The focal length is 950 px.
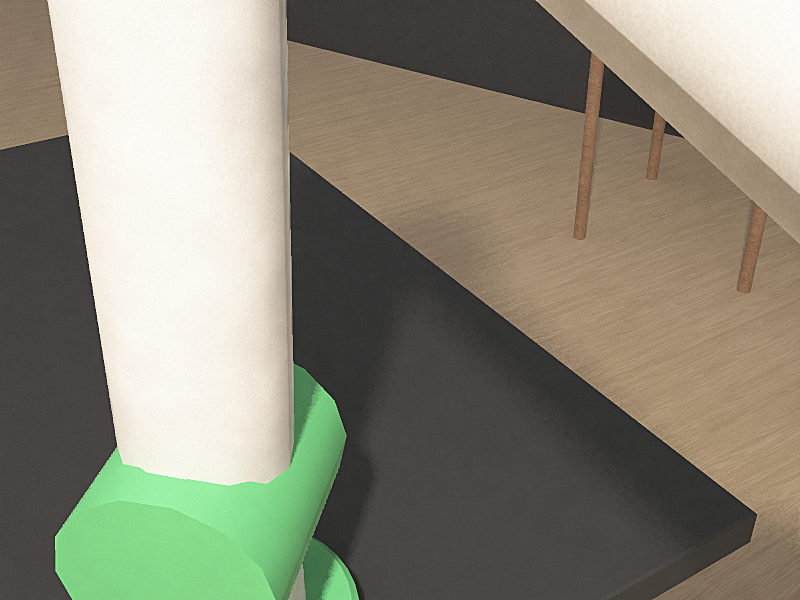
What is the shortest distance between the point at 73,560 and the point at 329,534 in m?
0.209

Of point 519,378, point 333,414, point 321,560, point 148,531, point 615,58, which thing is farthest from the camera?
point 519,378

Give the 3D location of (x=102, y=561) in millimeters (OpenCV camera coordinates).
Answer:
(-130, 114, 416)

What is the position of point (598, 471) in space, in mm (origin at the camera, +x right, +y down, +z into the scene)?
(134, 116, 646)

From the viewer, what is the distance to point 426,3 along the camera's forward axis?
9.689 feet

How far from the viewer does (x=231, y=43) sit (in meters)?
0.309

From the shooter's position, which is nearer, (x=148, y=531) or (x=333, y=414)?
(x=148, y=531)

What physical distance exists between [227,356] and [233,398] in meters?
0.022

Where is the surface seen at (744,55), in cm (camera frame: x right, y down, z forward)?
(5.4, -3.8, 15.0)

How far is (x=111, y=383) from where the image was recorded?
15.49 inches

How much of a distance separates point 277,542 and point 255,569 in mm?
18

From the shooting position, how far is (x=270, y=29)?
0.321 m

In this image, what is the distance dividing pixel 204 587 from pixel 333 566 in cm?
13.4

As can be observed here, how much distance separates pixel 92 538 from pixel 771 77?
350 mm

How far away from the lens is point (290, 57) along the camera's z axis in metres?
3.234

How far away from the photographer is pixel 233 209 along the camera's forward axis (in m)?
0.340

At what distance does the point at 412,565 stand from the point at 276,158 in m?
0.318

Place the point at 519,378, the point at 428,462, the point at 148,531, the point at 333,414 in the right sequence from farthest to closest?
the point at 519,378, the point at 428,462, the point at 333,414, the point at 148,531

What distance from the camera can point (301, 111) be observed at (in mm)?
2824

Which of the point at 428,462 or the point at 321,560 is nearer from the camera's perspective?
the point at 321,560

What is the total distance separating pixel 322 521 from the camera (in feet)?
2.002

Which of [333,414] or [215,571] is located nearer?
[215,571]

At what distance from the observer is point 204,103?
0.313 metres
